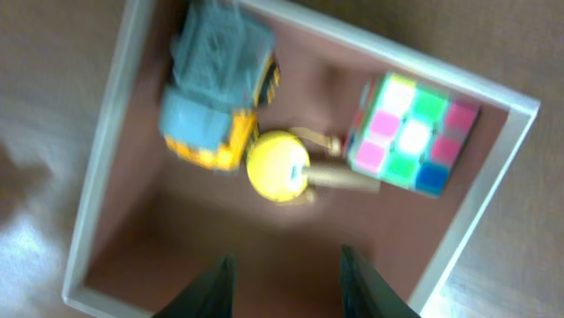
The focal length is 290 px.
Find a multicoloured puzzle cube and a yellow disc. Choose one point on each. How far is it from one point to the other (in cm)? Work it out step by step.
Multicoloured puzzle cube: pixel (414, 123), depth ~ 16.4 cm
Yellow disc: pixel (277, 155), depth ~ 22.2 cm
Difference across the image ~ 8.2 cm
Depth difference = 22.2 - 16.4 = 5.8 cm
Distance = sqrt(difference across the image**2 + depth difference**2) = sqrt(8.2**2 + 5.8**2) = 10.0 cm
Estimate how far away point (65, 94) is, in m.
0.24
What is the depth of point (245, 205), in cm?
24.2
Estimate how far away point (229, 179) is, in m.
0.24
